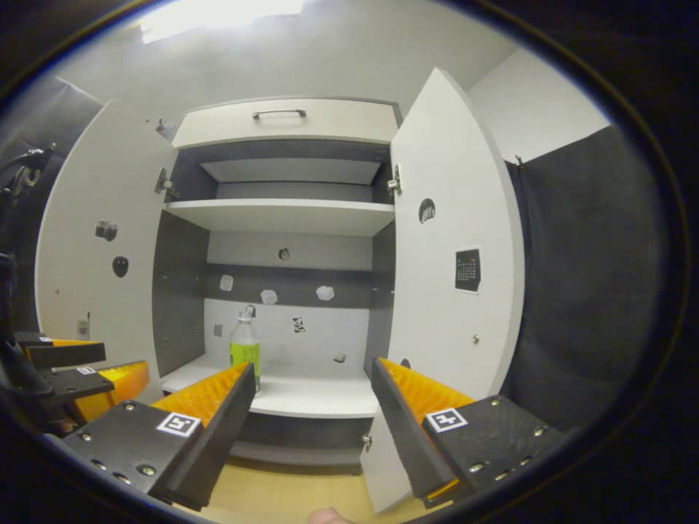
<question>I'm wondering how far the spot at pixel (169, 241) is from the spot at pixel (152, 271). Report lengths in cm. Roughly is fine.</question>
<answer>Around 10 centimetres.</answer>
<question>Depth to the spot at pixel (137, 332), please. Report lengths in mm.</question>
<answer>Around 271 millimetres.</answer>
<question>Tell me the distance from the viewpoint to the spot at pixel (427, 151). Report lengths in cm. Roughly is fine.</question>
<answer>Around 27 centimetres.</answer>
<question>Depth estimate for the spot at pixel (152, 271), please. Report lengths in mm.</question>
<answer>Around 333 millimetres.</answer>
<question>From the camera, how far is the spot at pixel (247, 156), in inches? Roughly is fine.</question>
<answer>Around 18 inches.</answer>
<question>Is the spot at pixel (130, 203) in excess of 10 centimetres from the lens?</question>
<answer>Yes.</answer>
